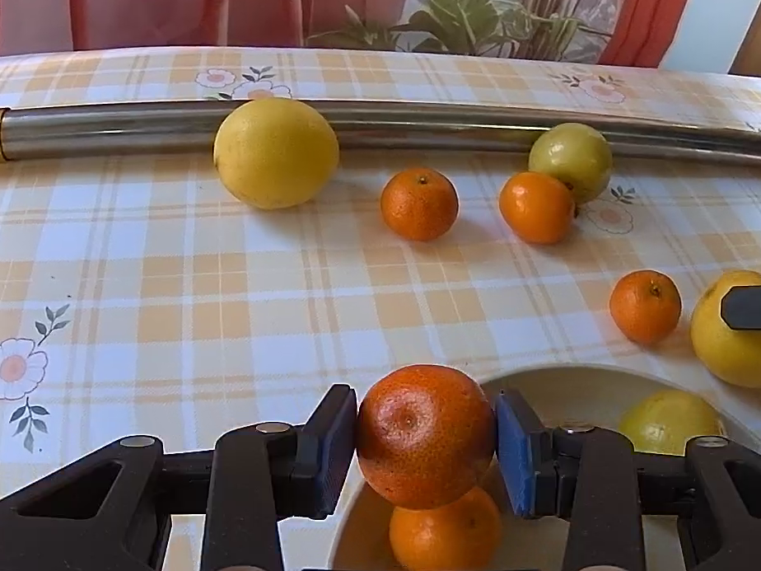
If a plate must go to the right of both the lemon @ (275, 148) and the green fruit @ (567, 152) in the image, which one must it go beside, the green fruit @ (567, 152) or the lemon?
the green fruit
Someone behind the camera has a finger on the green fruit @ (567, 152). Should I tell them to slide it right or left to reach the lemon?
left
